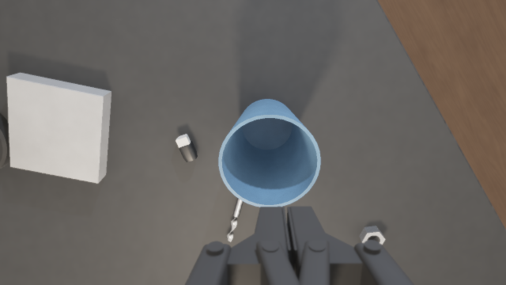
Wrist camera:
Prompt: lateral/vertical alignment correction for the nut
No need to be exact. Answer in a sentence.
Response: Aiming the tool tip at the nut without moving forward requires 138mm to the right and 193mm down.

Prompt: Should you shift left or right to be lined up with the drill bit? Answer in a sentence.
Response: For alignment with the drill bit, the direction of travel is left.

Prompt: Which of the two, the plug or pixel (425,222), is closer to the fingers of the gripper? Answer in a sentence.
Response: Comparing distances from the fingertips to the plug and to pixel (425,222), the shorter one belongs to the plug.

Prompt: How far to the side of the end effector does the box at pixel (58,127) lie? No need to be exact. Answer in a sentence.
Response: The off-center distance of the box from the gripper centerline is 228mm to the left.

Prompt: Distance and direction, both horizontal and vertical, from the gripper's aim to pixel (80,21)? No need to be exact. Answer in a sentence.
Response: To point right at pixel (80,21), I need to shift 196mm to the left and 58mm up.

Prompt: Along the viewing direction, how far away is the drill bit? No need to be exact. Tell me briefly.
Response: The drill bit is at a depth of 459mm.

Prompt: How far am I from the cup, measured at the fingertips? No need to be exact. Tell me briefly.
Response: The separation between the fingertips and the cup measures 287mm.

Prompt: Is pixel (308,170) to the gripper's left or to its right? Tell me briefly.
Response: Pixel (308,170) lies to the gripper's right.

